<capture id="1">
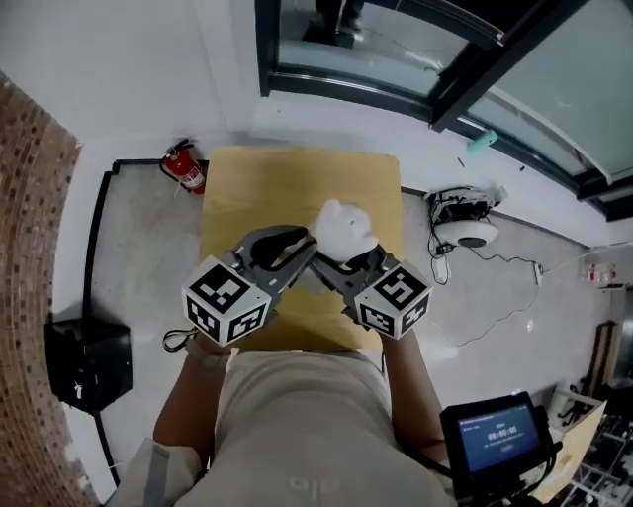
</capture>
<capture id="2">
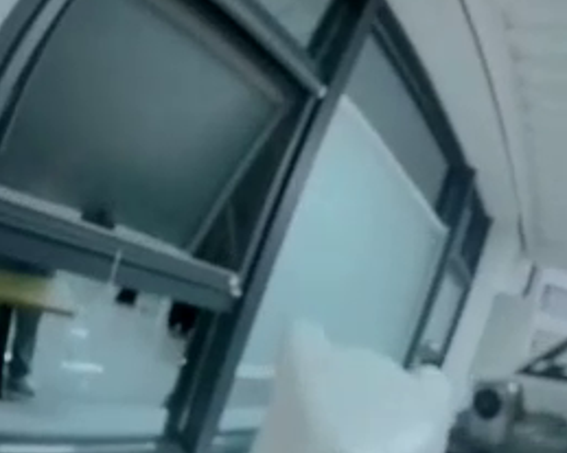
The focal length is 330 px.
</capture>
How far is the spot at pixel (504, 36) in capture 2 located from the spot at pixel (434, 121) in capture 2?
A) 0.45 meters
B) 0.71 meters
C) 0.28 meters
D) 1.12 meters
B
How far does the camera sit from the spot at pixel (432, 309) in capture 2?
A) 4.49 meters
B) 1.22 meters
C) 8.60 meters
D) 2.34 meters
D
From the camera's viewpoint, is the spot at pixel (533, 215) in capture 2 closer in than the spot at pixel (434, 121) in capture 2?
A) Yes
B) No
B
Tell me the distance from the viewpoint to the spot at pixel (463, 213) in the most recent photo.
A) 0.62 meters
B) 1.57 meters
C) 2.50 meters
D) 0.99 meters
C
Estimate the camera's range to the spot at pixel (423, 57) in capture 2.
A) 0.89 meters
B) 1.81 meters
B
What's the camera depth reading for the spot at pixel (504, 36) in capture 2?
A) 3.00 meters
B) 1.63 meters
B
